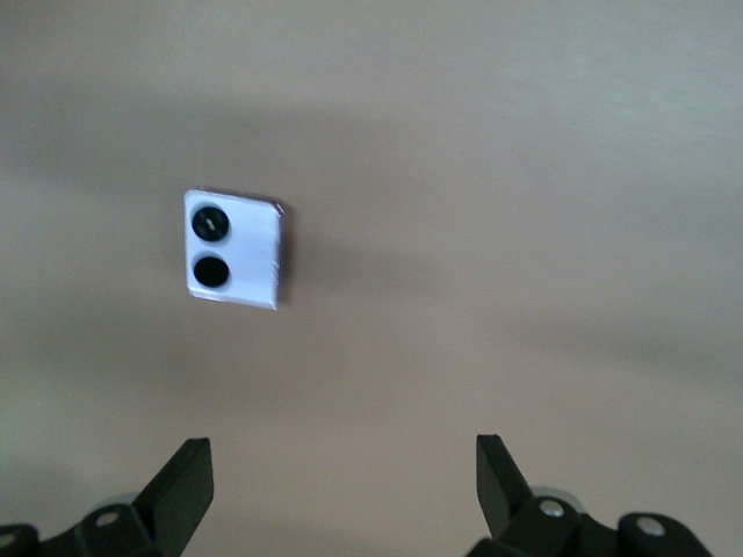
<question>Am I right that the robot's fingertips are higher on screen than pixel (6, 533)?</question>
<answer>Yes</answer>
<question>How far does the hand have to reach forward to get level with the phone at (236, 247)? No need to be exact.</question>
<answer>About 18 cm</answer>
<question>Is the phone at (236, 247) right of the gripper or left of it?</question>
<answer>Left</answer>
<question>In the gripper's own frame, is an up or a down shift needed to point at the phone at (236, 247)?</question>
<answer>Up</answer>
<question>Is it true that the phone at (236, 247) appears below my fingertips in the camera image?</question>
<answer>No</answer>
